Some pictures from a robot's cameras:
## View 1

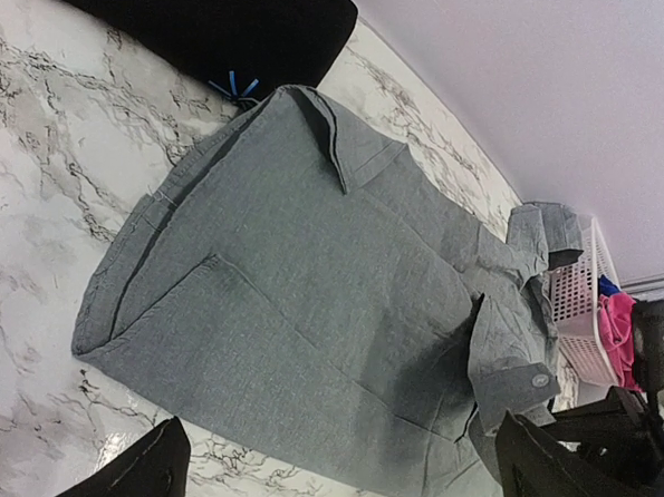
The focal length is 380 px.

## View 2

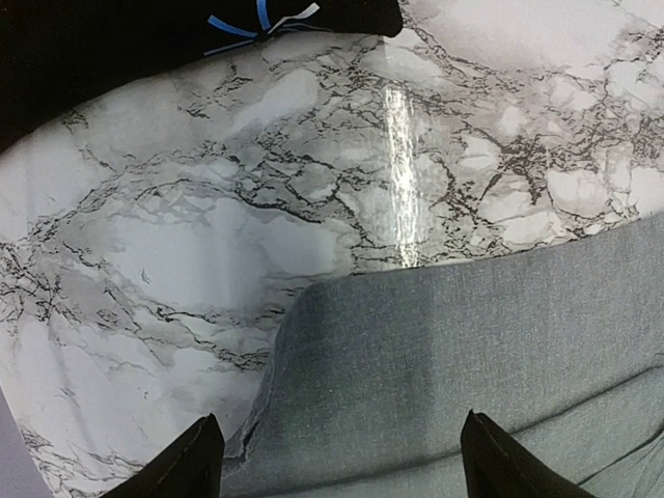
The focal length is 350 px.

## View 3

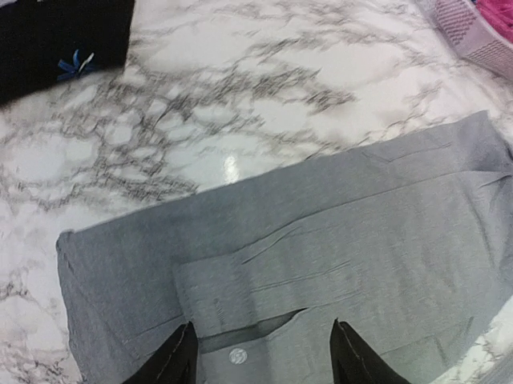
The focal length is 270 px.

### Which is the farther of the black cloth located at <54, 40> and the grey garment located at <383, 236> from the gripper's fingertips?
black cloth

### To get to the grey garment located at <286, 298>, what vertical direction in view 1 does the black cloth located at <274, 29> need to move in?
down

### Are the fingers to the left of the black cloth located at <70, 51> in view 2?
no

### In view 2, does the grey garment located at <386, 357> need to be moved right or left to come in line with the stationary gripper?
left

